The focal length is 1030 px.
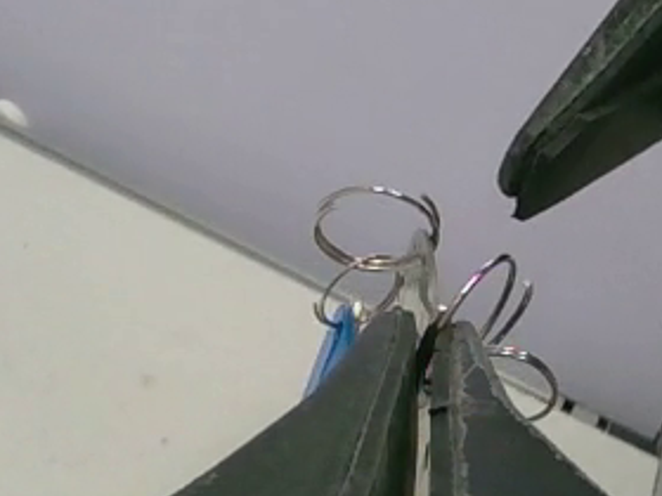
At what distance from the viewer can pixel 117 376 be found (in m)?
0.650

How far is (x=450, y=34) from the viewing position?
770 millimetres

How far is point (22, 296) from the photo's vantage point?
0.695 metres

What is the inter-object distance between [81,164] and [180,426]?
38.1cm

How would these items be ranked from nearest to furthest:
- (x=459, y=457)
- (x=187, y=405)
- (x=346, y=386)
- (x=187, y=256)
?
1. (x=459, y=457)
2. (x=346, y=386)
3. (x=187, y=405)
4. (x=187, y=256)

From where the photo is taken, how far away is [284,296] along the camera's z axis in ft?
2.578

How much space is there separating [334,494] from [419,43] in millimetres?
724

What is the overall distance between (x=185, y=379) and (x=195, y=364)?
0.018 m

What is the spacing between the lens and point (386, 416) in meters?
0.104

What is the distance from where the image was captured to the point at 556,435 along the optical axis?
2.385 ft

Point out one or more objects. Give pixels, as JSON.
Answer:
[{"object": "small rings", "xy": [379, 216]}, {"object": "blue tag", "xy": [339, 343]}]

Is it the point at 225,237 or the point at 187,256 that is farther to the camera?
the point at 225,237

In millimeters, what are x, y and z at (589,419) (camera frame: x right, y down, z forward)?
(207, 136, 799)

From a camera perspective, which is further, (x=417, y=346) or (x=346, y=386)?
(x=417, y=346)

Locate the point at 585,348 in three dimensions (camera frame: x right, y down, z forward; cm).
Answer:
(20.8, 8.2, 81.6)

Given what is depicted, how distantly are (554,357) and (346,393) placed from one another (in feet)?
2.442

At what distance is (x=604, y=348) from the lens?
0.809 metres

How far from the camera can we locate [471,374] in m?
0.115
